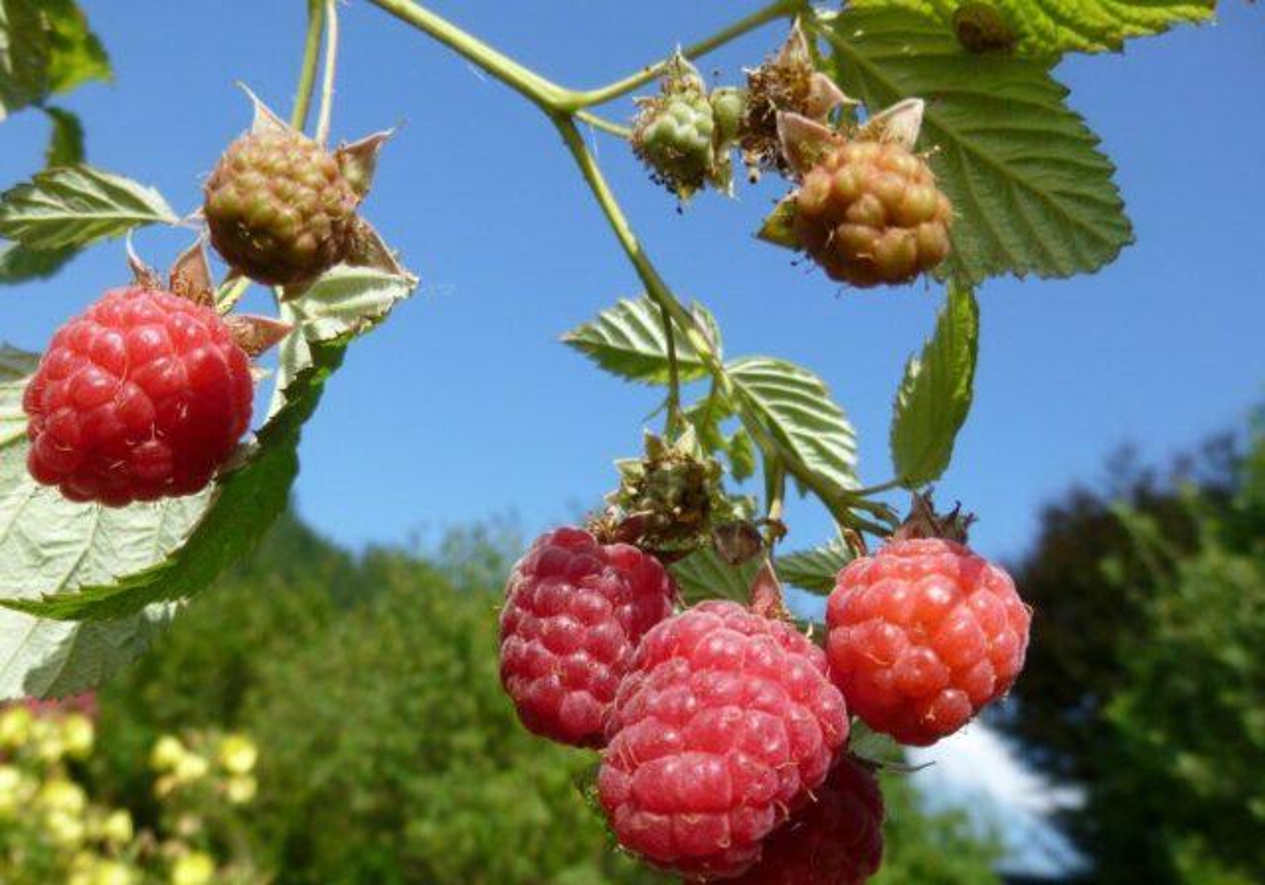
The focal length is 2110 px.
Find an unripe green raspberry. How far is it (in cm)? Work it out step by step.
Location: (279, 208)
Edges: (234, 143), (323, 271)
Span in the image = √((323 - 234)² + (271 - 143)²) = 156 px
Actual span ≈ 1.4 cm
Depth = focal length · actual span / span in the image = 2110 · 1.4 / 156 = 18.9 cm
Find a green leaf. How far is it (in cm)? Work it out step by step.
Location: (989, 147)
Edges: (858, 12), (1103, 261)
Span in the image = √((1103 - 858)² + (261 - 12)²) = 349 px
Actual span ≈ 3.4 cm
Depth = focal length · actual span / span in the image = 2110 · 3.4 / 349 = 20.6 cm
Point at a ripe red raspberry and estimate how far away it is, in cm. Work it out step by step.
Location: (718, 737)
Edges: (655, 864), (777, 621)
Span in the image = √((777 - 655)² + (864 - 621)²) = 272 px
Actual span ≈ 2.2 cm
Depth = focal length · actual span / span in the image = 2110 · 2.2 / 272 = 17.1 cm
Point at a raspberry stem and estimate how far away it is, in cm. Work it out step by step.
Location: (673, 380)
Edges: (665, 307), (674, 437)
Span in the image = √((674 - 665)² + (437 - 307)²) = 130 px
Actual span ≈ 1.4 cm
Depth = focal length · actual span / span in the image = 2110 · 1.4 / 130 = 22.7 cm
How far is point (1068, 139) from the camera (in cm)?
20.6
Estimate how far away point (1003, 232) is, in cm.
20.9
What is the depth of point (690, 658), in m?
0.177
